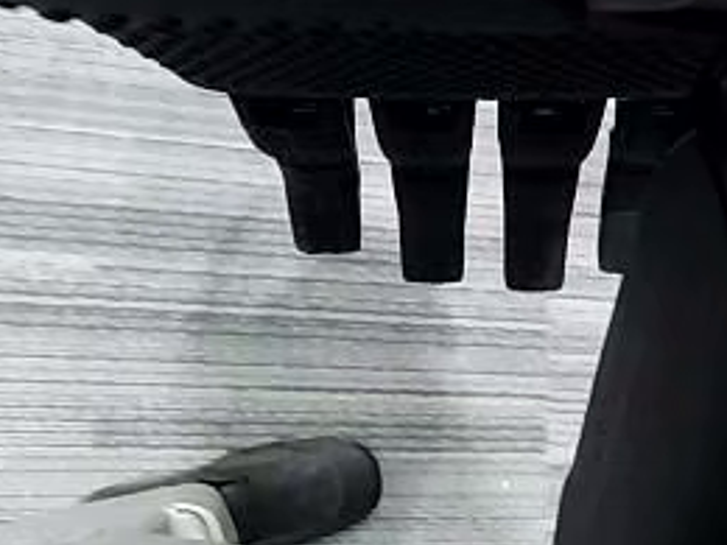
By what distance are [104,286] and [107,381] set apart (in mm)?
60

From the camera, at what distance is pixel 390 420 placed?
576mm

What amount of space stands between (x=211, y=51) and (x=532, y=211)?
0.087 m

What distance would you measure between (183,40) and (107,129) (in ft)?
1.737

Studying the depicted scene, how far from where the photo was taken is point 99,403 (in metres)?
0.575

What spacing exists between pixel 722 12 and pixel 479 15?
0.058ft

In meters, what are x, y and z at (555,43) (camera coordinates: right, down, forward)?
(0.015, -0.019, 0.067)

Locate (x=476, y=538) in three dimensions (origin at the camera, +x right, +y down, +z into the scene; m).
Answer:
(0.078, 0.180, 0.576)

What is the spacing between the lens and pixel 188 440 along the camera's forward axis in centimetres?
57.4

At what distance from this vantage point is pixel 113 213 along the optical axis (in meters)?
0.577

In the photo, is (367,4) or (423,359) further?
(423,359)

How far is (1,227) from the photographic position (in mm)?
577

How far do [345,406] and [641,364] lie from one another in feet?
1.716

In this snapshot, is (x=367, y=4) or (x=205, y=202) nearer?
(x=367, y=4)

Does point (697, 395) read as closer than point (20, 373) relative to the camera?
Yes

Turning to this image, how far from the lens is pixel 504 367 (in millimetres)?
578

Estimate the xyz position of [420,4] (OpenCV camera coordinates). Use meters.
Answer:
(0.004, -0.019, 0.061)

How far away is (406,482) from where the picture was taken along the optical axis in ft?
1.890

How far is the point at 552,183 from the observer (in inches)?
5.56

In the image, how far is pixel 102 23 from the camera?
0.233 ft

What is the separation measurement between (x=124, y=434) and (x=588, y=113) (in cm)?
51.6
